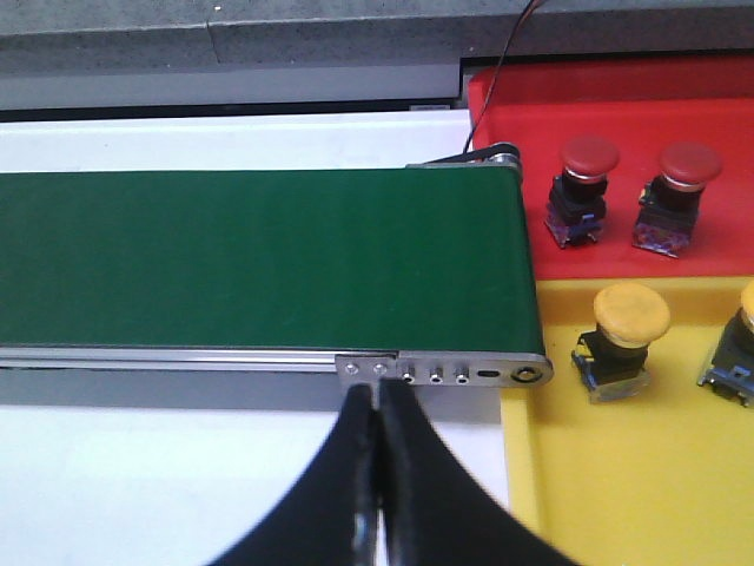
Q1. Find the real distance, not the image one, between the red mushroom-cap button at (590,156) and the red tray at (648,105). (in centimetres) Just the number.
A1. 20.4

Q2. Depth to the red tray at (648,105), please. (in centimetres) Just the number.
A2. 53.5

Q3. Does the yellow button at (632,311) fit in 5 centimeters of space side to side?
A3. yep

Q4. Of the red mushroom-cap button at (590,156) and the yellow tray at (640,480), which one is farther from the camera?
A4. red mushroom-cap button

